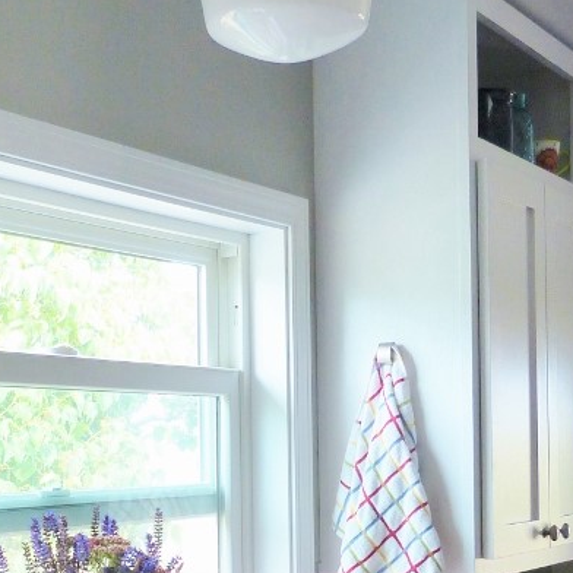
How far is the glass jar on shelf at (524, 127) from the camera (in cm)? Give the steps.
Edge pixels: (523, 92), (522, 159)
Real size ≈ 13.5 cm
Apparent size = sqrt((523 - 522)^2 + (159 - 92)^2) = 67 px
Focal length ≈ 1280 px
Depth = focal length * real size / apparent size = 1280 * 13.5 / 67 = 257.9 cm
